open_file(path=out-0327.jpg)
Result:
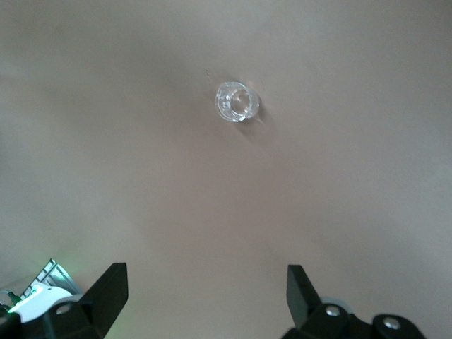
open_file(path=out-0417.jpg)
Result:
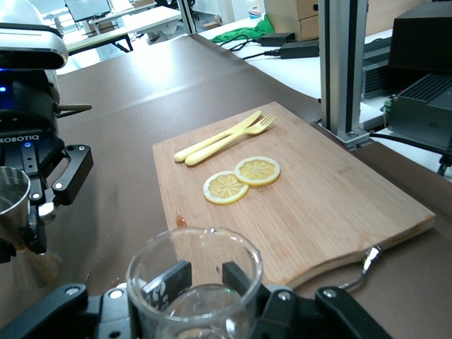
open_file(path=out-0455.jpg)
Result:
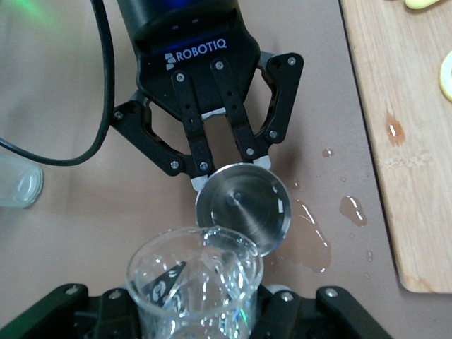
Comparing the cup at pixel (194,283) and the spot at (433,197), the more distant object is the spot at (433,197).
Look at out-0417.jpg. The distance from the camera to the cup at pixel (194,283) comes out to 15.0 cm.
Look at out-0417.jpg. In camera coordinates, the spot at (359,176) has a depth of 30.7 cm.
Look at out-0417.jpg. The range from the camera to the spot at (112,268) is 30.4 cm.
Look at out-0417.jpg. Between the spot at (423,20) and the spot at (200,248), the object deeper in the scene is the spot at (423,20).
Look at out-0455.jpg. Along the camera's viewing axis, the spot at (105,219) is 33.7 cm out.
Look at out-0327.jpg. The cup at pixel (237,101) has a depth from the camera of 40.1 cm.
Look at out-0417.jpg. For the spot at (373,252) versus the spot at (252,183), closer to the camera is the spot at (373,252).
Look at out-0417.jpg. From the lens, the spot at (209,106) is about 59.9 cm away.
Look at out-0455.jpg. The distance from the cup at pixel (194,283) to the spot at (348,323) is 6.7 cm.
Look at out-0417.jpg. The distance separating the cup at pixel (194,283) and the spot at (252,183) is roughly 19.2 cm.
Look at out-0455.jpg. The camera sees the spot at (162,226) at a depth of 30.2 cm.
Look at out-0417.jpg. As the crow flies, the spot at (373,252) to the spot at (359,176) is 9.8 cm.
